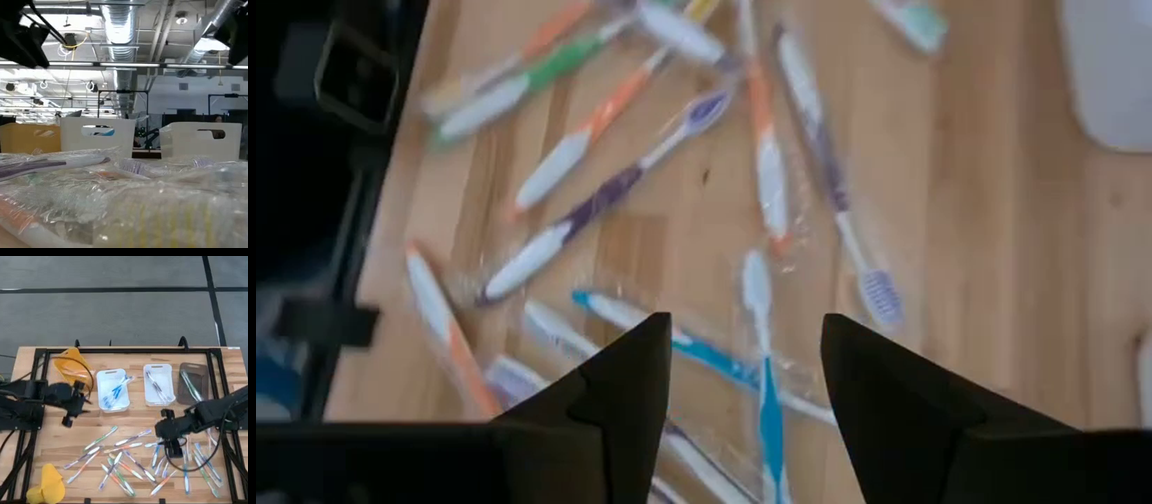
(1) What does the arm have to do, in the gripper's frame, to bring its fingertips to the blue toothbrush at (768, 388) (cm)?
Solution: 2.1 centimetres to the right / 8.8 centimetres down / 9.5 centimetres forward
